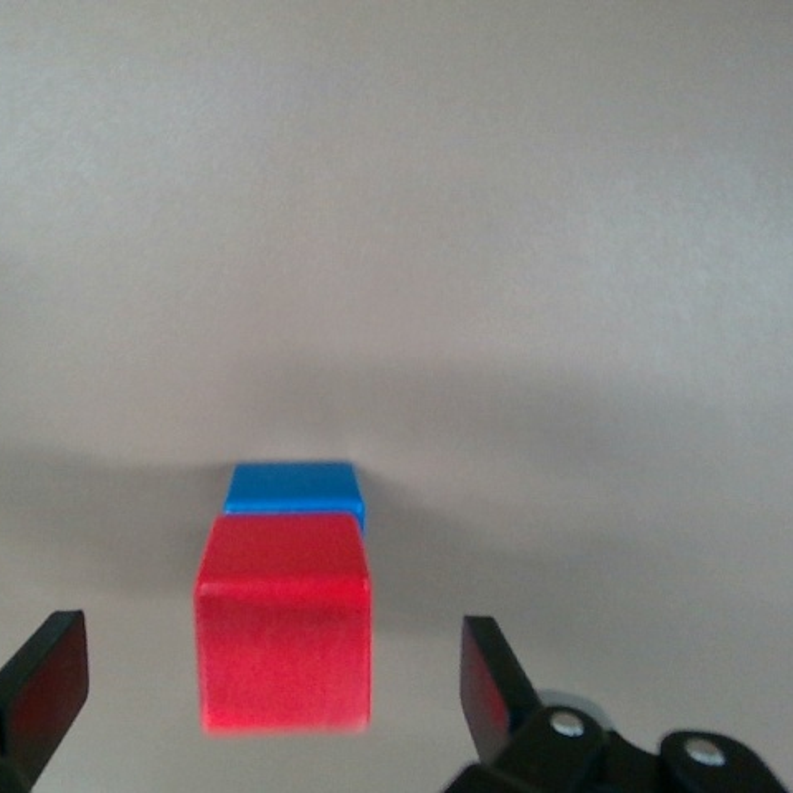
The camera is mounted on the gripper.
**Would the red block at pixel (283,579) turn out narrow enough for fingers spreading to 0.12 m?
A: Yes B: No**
A

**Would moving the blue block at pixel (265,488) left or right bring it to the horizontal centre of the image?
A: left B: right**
B

